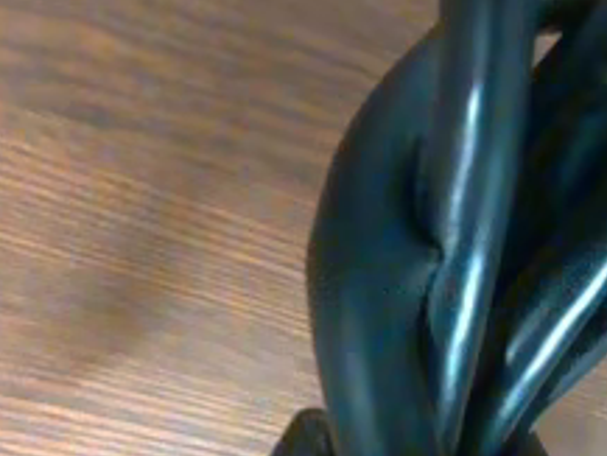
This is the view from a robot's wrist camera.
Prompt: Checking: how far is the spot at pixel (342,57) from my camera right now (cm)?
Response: 23.5 cm

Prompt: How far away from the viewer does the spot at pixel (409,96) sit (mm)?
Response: 81 mm

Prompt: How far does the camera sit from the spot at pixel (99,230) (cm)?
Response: 21.9 cm

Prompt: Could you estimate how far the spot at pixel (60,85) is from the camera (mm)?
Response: 213 mm

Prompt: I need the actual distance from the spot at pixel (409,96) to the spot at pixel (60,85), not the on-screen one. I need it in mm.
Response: 148 mm

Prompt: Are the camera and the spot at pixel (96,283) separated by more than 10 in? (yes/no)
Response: No

